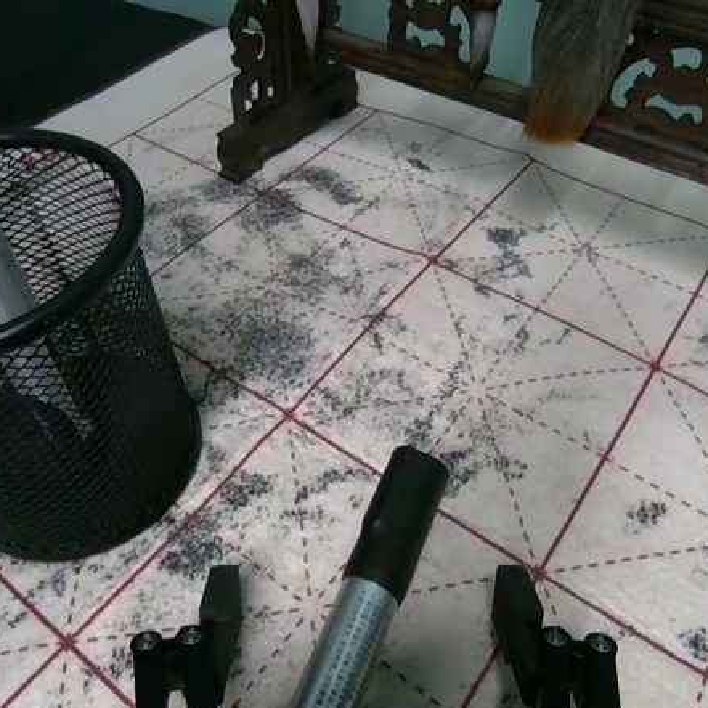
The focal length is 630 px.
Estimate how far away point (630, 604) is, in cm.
18.1
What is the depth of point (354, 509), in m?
0.202
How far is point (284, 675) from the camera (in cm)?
17.2
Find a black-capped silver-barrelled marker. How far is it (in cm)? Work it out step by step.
Pixel: (400, 514)
Opposite edges: (344, 581), (399, 603)
Size in pixels = √((399 - 344)² + (603 - 581)²) = 59 px
True size ≈ 1.6 cm
Distance from the camera = focal length · true size / size in pixels = 630 · 1.6 / 59 = 17.1 cm
